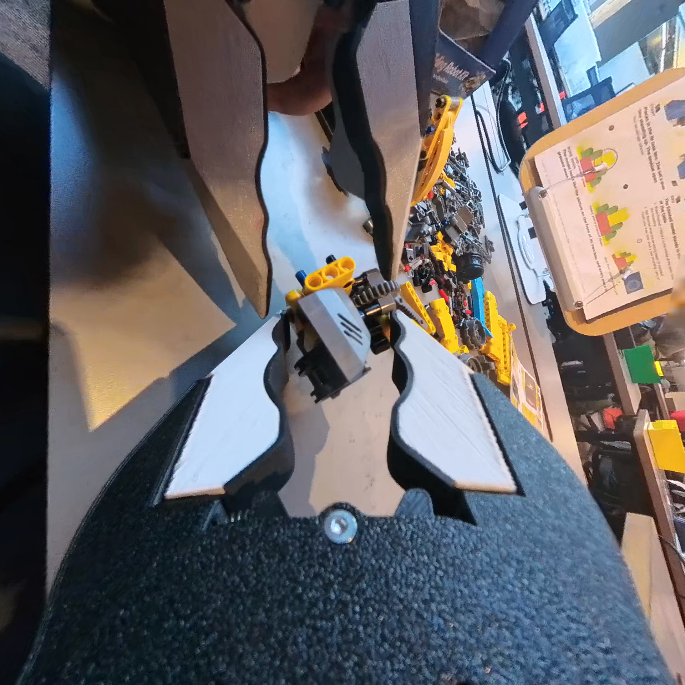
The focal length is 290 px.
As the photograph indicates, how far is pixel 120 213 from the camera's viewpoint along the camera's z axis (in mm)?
125

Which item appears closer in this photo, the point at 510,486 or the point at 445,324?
the point at 510,486

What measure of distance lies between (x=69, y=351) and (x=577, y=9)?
17.522ft

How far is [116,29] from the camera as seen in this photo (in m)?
0.139

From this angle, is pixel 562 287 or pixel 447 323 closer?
pixel 447 323

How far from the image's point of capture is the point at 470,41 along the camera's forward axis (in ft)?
1.210

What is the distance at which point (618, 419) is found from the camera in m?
2.973

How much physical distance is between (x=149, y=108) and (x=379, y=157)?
0.397 ft

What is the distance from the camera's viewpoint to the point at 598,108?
0.415 metres

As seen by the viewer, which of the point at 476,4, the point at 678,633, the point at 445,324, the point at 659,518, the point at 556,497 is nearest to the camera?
the point at 556,497

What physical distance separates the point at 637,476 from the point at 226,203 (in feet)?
6.385

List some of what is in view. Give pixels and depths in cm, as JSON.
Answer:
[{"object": "assembly", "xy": [333, 326], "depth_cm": 11.1}, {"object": "printed sheet", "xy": [600, 207], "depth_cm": 44.7}]

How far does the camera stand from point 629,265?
0.463 metres

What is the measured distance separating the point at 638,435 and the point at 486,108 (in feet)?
4.906

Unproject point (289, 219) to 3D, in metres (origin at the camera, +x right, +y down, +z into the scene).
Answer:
(-0.035, -0.081, 0.189)

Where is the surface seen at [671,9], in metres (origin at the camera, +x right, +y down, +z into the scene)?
(4.857, -4.909, 4.241)

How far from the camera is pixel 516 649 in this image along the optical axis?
0.039 m

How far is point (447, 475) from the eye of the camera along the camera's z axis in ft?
0.211
